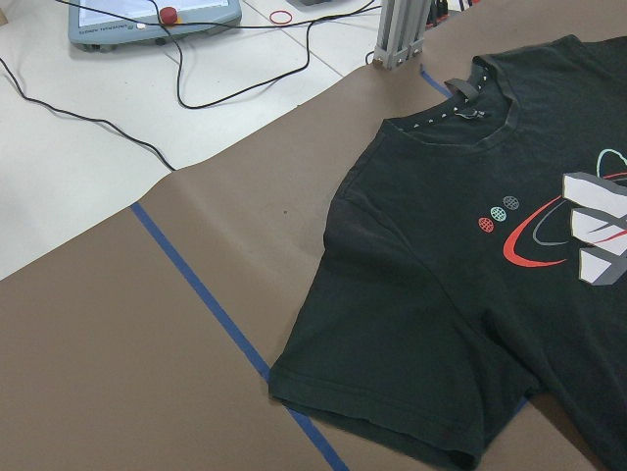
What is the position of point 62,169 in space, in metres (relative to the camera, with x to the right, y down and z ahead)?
(-0.363, -0.099, 0.656)

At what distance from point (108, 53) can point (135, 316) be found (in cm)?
56.7

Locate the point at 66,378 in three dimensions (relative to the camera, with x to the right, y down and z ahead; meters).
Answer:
(-0.219, 0.124, 0.401)

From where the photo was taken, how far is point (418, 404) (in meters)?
0.388

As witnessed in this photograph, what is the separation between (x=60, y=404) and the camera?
0.389 m

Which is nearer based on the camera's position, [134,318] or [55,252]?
[134,318]

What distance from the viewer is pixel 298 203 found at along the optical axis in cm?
50.2

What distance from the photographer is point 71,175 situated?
651mm

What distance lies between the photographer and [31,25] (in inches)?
32.70

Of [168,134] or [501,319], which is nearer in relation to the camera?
[501,319]

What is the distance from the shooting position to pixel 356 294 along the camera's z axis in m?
0.442

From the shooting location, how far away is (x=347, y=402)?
38.9cm

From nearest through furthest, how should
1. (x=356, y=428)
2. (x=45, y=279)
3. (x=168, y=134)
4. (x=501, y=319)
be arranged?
(x=356, y=428)
(x=501, y=319)
(x=45, y=279)
(x=168, y=134)

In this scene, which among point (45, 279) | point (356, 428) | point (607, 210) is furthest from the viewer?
point (607, 210)

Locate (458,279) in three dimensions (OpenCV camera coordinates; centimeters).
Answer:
(14.2, 4.0, 44.9)

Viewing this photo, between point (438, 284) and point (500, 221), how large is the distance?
10.8 cm

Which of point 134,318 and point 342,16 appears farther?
point 342,16

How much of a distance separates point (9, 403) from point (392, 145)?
458mm

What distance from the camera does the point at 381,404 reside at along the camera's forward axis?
38.8 cm

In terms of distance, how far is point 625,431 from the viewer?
14.71 inches

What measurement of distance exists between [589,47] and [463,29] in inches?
6.94

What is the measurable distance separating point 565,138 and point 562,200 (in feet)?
0.322

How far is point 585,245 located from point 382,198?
21.5cm
